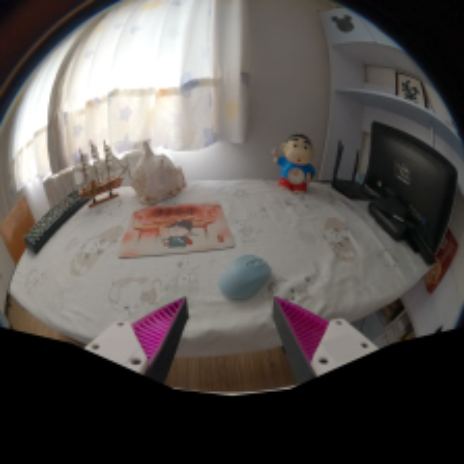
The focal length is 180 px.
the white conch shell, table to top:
13 centimeters
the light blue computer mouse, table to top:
4 centimeters
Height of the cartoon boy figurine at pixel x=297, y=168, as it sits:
20 centimeters
